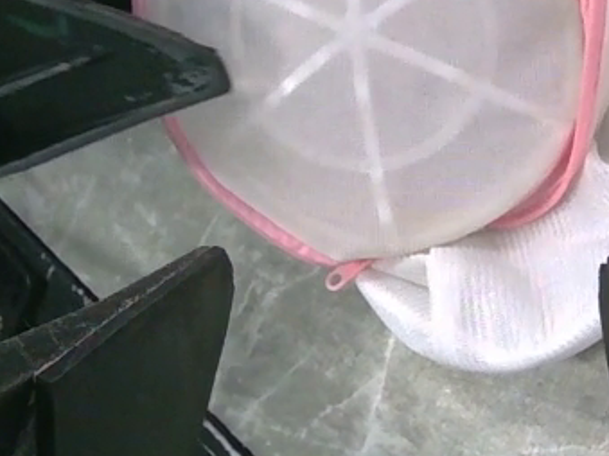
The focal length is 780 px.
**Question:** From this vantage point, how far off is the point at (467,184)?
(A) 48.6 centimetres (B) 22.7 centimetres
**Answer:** B

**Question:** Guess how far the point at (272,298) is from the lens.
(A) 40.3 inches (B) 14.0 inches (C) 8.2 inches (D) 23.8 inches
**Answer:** B

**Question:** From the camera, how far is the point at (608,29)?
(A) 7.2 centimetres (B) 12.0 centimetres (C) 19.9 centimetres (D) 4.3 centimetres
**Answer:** C

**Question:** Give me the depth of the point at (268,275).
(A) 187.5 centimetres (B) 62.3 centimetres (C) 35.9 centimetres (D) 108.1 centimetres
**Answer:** C

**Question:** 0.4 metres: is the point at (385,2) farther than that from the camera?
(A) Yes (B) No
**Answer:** B

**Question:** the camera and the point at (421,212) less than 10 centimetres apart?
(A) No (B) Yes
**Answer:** A

